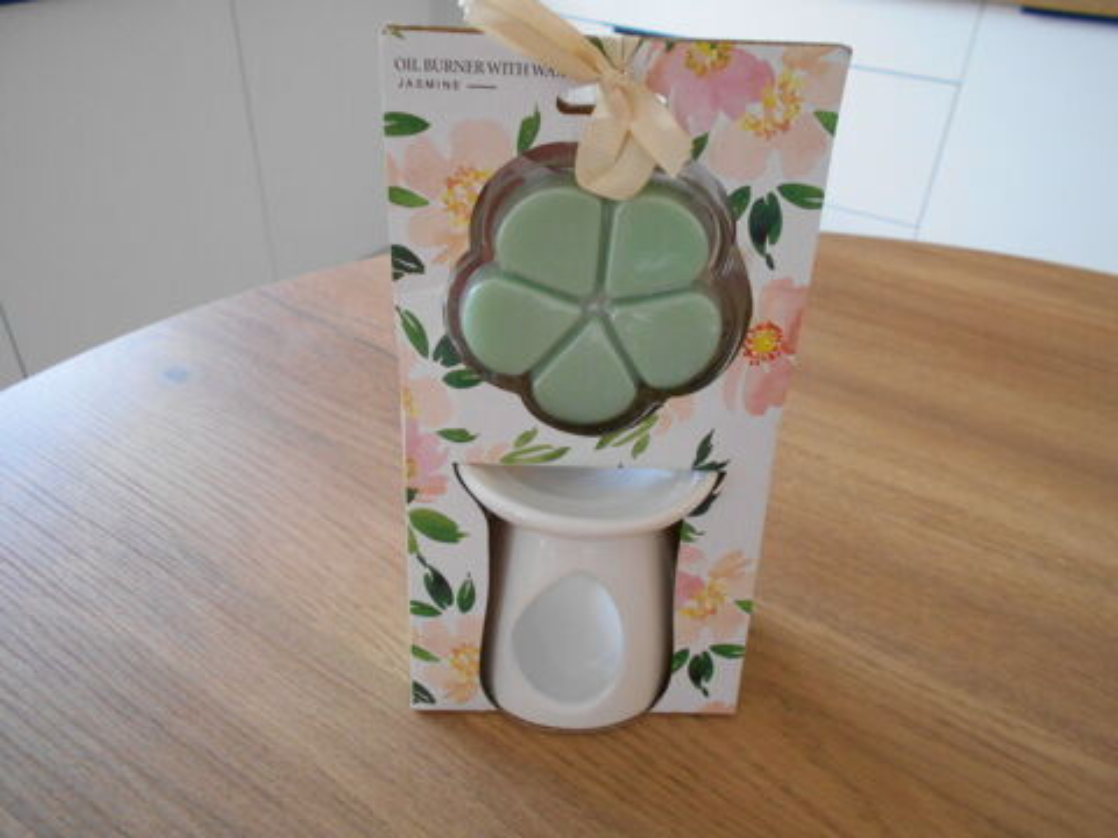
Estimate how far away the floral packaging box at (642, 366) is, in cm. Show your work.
Opposite edges: (655, 39), (655, 710)
Physical span: about 20.8 cm
Span in pixels = 710 - 39 = 671 px
Focal length: about 840 px
Distance from the camera = focal length * physical span / span in pixels = 840 * 20.8 / 671 = 26.0 cm
